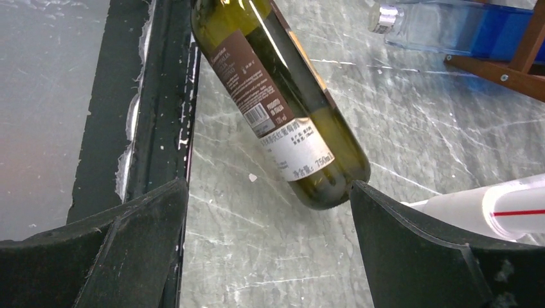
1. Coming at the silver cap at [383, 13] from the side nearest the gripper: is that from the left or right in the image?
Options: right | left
left
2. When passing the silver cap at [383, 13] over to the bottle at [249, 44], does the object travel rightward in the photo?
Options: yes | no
no
